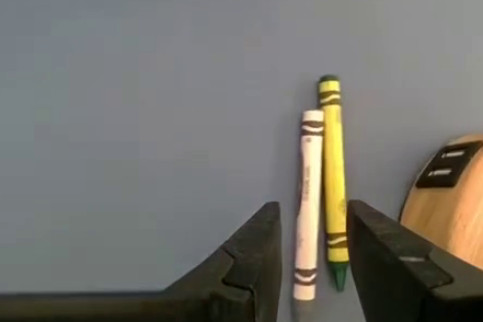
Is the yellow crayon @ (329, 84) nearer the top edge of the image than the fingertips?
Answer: yes
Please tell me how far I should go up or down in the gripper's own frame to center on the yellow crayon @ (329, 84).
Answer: 3.3 cm up
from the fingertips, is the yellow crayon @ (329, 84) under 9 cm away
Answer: yes
